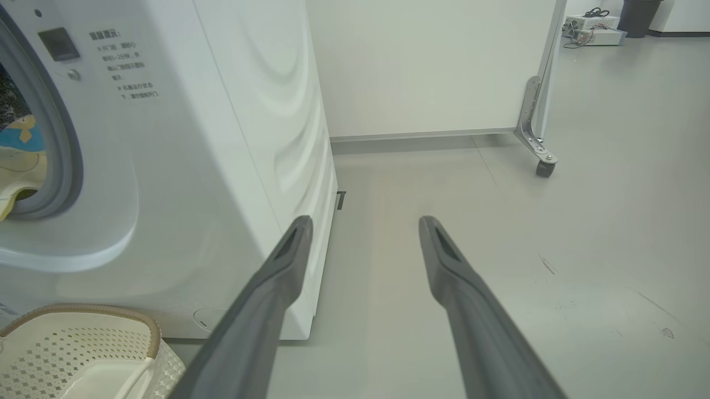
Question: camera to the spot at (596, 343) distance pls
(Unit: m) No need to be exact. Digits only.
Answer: 0.44

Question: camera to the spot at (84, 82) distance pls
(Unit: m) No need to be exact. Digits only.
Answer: 0.21

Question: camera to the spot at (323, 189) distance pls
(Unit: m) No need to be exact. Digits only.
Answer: 0.65

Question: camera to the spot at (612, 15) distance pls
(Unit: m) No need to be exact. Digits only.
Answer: 2.57

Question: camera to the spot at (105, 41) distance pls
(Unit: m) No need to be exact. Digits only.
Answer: 0.18

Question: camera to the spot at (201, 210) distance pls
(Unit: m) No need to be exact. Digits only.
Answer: 0.27

